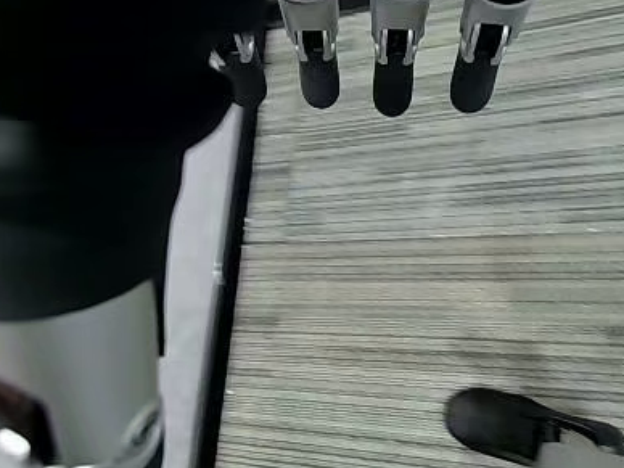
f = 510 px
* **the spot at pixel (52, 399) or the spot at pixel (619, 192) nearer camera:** the spot at pixel (52, 399)
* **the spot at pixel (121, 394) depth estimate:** 0.09 meters
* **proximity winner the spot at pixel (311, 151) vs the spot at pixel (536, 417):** the spot at pixel (536, 417)
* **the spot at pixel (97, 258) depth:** 0.07 meters
